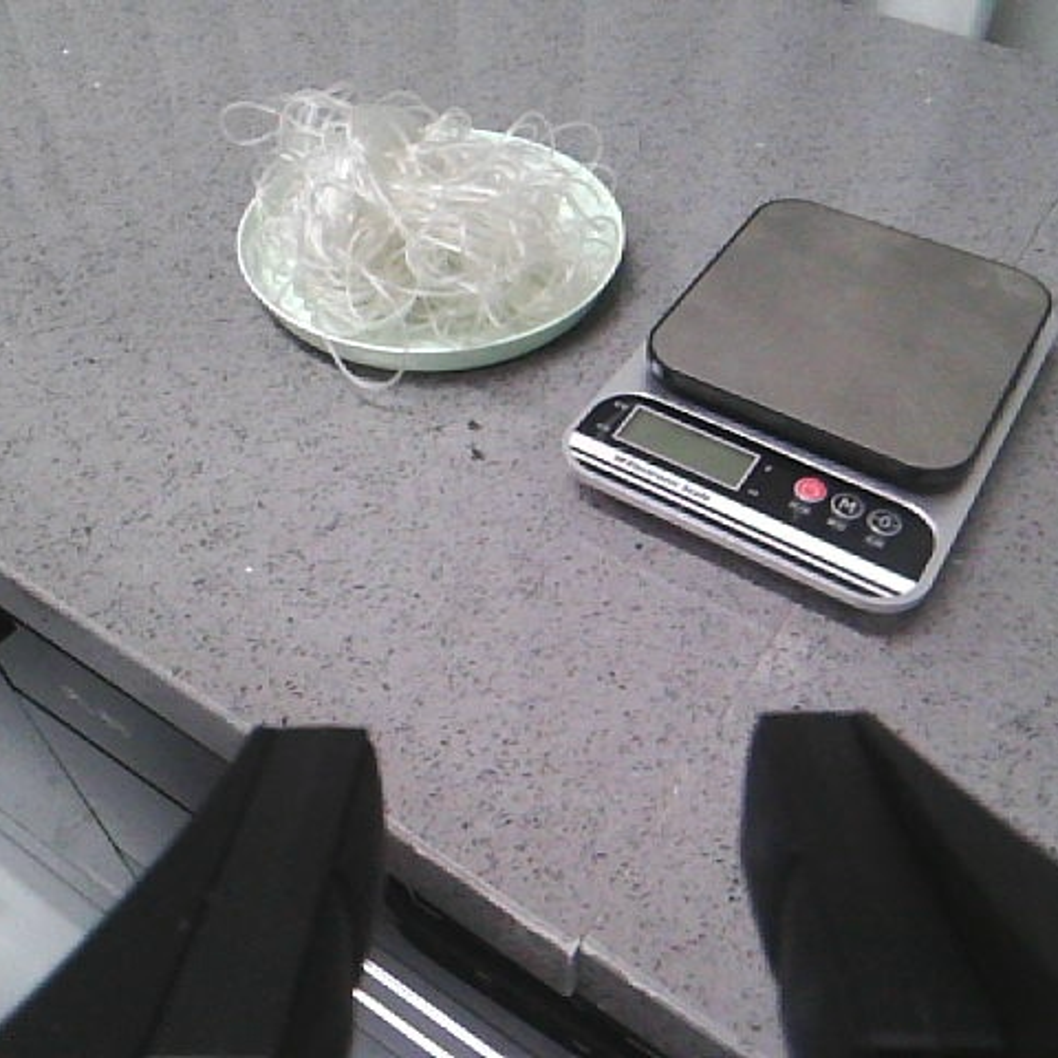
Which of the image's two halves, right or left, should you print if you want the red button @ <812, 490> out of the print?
Left.
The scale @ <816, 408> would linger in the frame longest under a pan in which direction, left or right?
Right.
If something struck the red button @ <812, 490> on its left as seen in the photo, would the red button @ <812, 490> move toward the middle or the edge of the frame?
The edge.
